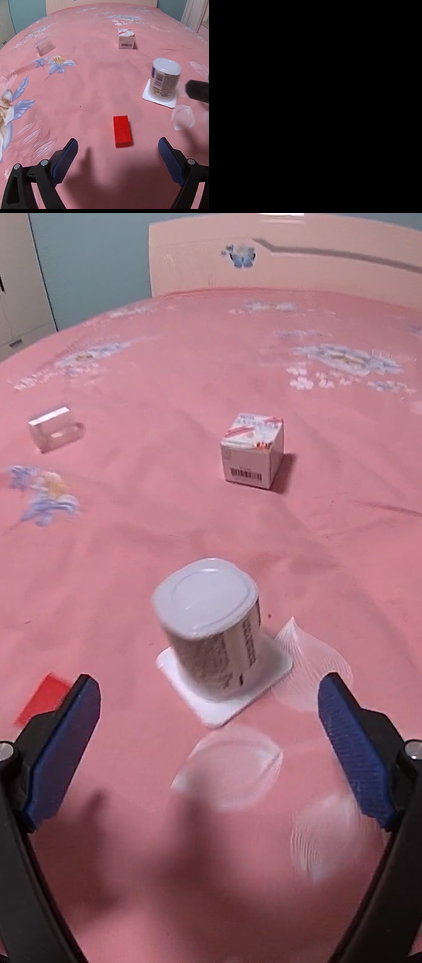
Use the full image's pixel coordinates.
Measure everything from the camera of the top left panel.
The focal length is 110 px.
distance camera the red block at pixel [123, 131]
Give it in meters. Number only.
0.134
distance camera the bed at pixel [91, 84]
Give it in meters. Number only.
0.202
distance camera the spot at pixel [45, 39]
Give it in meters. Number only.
0.282
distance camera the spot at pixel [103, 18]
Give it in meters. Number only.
0.521
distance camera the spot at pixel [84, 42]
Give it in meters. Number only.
0.307
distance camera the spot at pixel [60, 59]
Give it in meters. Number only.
0.246
